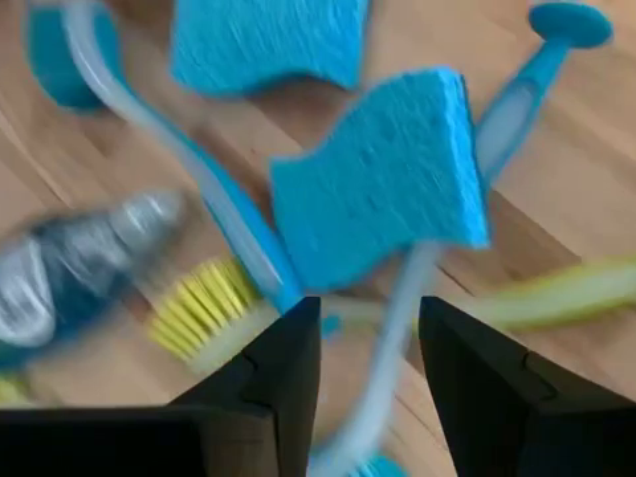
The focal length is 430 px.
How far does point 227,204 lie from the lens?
208 mm

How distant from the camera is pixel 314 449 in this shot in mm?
225

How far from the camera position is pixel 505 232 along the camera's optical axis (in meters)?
0.190

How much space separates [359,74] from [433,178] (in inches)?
3.18

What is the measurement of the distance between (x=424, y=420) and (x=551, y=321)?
0.076m

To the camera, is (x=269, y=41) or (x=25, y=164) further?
(x=25, y=164)

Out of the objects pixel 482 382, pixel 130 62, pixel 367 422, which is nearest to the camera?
pixel 482 382

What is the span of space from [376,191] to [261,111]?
9.0 cm

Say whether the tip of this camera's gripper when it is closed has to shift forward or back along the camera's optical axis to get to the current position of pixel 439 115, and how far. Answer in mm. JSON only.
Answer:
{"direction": "forward", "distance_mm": 53}

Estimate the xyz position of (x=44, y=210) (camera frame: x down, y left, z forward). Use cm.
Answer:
(-1.9, 18.4, 29.5)

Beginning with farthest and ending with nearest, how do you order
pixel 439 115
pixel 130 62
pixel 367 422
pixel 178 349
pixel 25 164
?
pixel 25 164 > pixel 130 62 > pixel 178 349 > pixel 367 422 > pixel 439 115

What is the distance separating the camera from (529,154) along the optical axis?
0.185 meters

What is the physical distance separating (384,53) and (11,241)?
0.237m

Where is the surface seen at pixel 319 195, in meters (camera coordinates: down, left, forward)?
(-0.020, -0.001, 0.204)

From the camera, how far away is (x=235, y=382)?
0.212 ft

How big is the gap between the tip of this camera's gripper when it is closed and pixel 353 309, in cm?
10.8

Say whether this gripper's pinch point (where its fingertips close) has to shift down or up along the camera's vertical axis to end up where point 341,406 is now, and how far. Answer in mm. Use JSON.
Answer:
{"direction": "down", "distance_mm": 68}

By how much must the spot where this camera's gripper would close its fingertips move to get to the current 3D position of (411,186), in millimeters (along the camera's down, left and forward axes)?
(-39, -22, 61)

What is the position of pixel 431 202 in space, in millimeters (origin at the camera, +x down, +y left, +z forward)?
(-14, -44, 164)

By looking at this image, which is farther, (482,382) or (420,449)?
(420,449)

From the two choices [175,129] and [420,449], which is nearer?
[420,449]

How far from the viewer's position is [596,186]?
176 millimetres

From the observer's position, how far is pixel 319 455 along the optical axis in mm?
198

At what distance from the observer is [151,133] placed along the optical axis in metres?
0.240

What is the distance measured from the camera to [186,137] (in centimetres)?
25.2

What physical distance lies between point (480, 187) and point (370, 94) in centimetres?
6.1

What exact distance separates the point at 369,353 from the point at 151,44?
0.719ft
